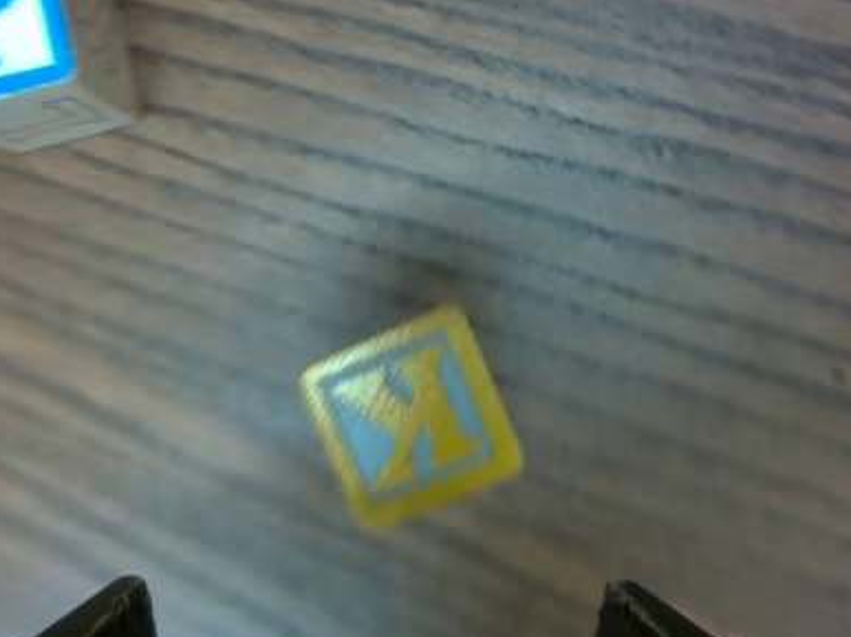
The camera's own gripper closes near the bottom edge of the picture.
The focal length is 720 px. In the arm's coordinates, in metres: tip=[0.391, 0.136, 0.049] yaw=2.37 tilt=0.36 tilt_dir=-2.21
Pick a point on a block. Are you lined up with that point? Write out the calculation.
Block: pixel (400, 393)
Going straight down, the gripper lands at: (383, 507)
Error right in the image ≈ 0.004 m
Error up in the image ≈ 0.023 m
Image right, in the arm's axes = (cos(yaw), sin(yaw)) = (cos(2.37), sin(2.37)) = (-0.717, 0.697)
Image up, in the arm's axes = (-sin(yaw), cos(yaw)) = (-0.697, -0.717)
Move = error right × image right + error up × image up = 0.004 × (-0.717, 0.697) + 0.023 × (-0.697, -0.717) = (-0.019, -0.014) m
New position = tip + move = (0.391, 0.136) + (-0.019, -0.014) = (0.372, 0.122) m
Distance to move = √((-0.019)² + (-0.014)²) = 0.024 m
Lined up (within 0.02 m)? 0.024 ≥ 0.02, so no
